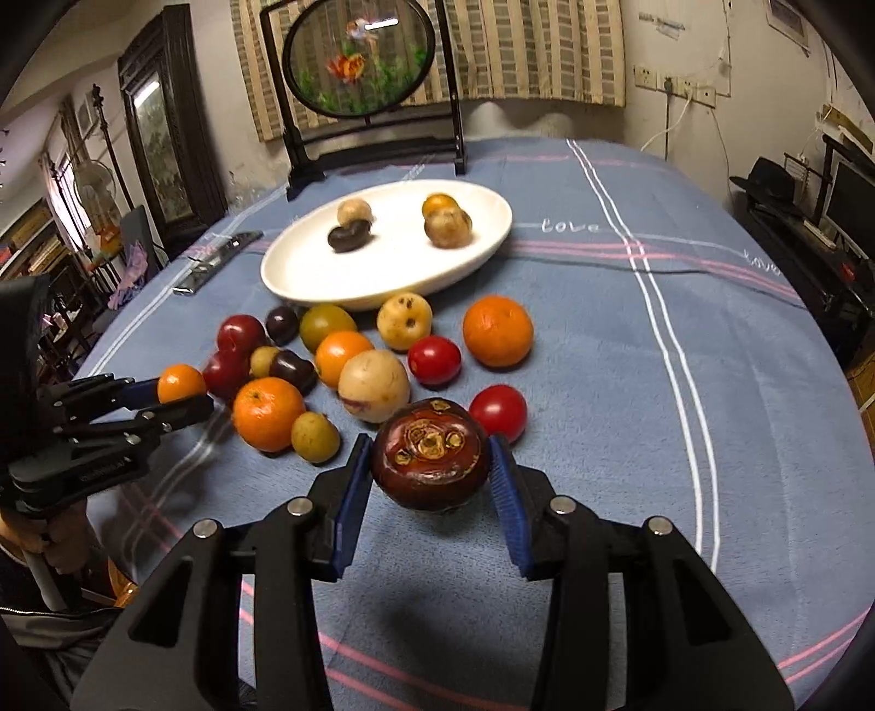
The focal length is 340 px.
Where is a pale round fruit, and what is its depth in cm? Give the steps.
Position in the image: (373, 386)
Endpoints: (342, 404), (404, 368)
Size in the image = sqrt((404 - 342)^2 + (404 - 368)^2) = 72 px
Actual size: about 3.8 cm
Depth = focal length * actual size / size in the image = 340 * 3.8 / 72 = 17.9 cm
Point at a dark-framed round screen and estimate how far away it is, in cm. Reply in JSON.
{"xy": [361, 71], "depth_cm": 44.4}
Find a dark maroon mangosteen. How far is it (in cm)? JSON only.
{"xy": [430, 461], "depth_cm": 10.3}
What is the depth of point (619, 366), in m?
0.19
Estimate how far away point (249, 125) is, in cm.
112.1
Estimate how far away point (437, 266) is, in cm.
29.0
